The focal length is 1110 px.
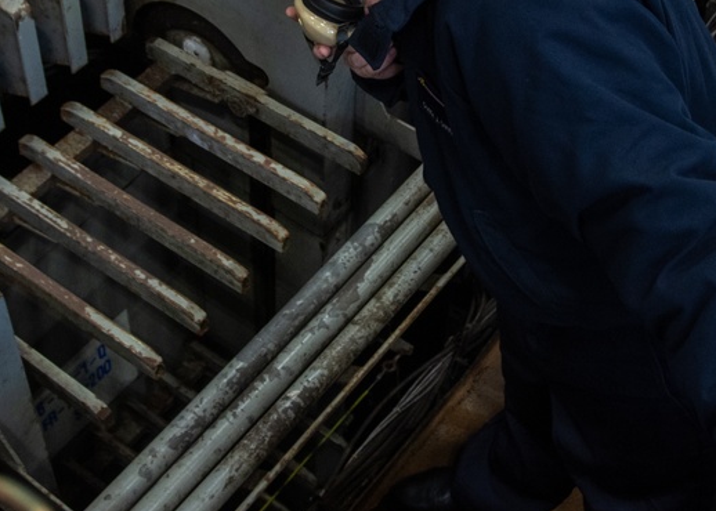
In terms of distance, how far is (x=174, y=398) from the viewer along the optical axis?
298 centimetres

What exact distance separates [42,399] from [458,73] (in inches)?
57.9

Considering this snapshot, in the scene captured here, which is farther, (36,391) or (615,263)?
(36,391)

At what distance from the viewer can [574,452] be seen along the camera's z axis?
1929 mm

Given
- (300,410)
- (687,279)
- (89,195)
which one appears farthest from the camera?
(89,195)

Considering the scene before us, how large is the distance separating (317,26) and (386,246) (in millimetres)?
463

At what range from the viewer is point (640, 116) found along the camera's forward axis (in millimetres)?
1236

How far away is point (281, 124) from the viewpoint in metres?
2.36

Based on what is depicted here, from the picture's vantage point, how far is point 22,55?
7.50 ft

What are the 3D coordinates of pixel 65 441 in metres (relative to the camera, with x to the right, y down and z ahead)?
(-0.70, 0.45, 2.71)

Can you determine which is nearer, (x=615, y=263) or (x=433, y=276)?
(x=615, y=263)

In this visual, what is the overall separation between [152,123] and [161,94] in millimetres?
183

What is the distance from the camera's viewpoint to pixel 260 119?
2.44 meters

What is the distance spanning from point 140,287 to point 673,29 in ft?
3.72

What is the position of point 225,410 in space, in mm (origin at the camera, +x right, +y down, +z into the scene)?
(-224, 261, 1909)

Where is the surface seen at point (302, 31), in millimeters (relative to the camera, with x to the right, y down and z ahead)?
(-110, -443, 2164)

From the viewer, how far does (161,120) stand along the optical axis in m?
2.40

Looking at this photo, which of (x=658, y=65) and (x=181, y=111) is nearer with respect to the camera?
(x=658, y=65)

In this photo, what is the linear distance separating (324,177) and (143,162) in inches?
17.2

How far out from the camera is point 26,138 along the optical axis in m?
2.35

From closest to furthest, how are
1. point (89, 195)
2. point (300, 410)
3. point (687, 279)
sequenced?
point (687, 279), point (300, 410), point (89, 195)

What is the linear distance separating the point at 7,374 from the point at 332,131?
0.86 m

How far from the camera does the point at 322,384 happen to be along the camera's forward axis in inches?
76.6
